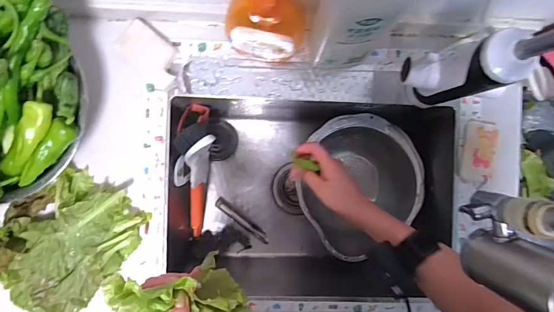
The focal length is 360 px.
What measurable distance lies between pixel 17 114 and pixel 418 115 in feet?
2.367

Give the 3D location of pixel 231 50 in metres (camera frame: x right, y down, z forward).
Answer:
(-0.070, -0.162, 0.558)

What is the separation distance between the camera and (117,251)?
53.6cm

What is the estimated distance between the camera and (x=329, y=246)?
24.74 inches

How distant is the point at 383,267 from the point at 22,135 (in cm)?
47.4

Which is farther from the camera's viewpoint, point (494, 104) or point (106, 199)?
point (494, 104)

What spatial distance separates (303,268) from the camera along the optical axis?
3.012 ft

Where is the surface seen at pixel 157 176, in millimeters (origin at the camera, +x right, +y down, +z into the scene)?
(-182, 32, 555)

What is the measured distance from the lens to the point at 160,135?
556mm

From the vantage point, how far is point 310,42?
0.554 meters

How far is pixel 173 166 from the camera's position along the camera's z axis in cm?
58.1

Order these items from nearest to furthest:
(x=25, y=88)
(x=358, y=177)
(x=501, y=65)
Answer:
1. (x=501, y=65)
2. (x=25, y=88)
3. (x=358, y=177)

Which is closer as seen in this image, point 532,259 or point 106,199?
point 532,259

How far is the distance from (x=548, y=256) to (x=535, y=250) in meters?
0.014

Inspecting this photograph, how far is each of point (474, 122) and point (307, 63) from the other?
0.280m

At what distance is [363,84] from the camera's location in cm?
57.4

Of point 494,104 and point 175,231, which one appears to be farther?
point 175,231

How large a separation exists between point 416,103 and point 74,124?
1.614ft

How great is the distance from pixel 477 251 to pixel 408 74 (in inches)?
9.46

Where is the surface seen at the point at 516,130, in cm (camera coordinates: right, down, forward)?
(38.4, -4.1, 58.4)

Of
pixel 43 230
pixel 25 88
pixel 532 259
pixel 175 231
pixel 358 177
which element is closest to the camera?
pixel 532 259

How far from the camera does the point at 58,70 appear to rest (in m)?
0.465

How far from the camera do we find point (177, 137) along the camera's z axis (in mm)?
574
